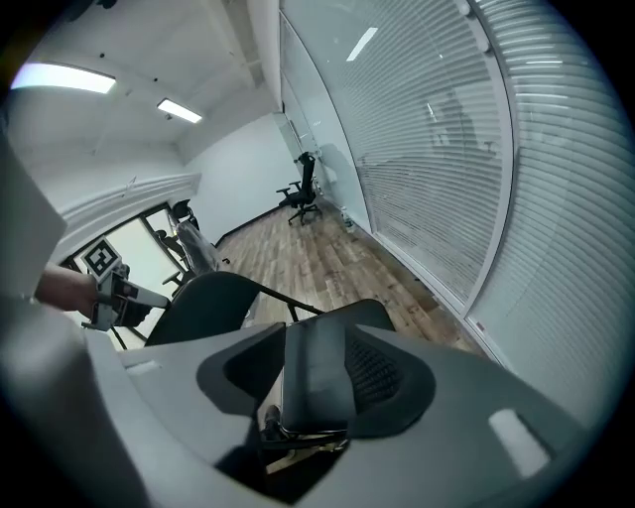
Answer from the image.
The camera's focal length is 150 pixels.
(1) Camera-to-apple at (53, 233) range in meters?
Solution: I'd need a view that shows the apple, and this one doesn't.
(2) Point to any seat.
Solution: (316, 383)
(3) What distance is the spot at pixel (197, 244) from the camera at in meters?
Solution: 1.33 m.
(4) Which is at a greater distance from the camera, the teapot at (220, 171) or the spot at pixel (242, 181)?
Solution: There isn't a teapot in this view.
